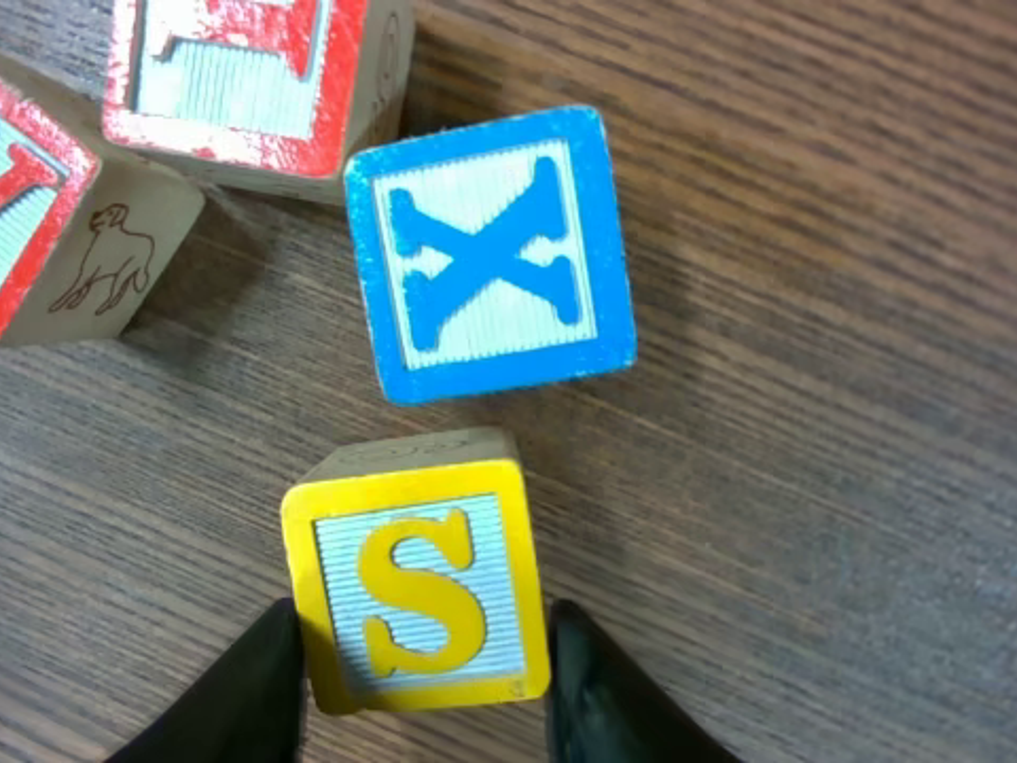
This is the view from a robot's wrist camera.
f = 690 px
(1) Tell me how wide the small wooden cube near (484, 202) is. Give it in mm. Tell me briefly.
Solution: 29 mm or so.
